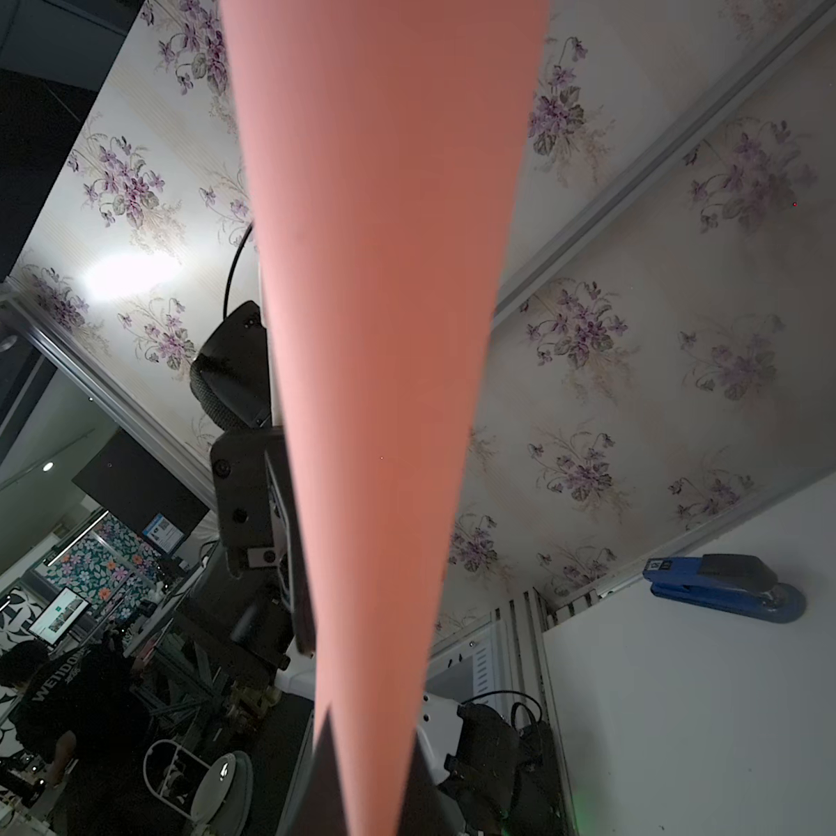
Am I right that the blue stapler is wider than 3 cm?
yes
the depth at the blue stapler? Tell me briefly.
Its depth is about 50.5 cm.
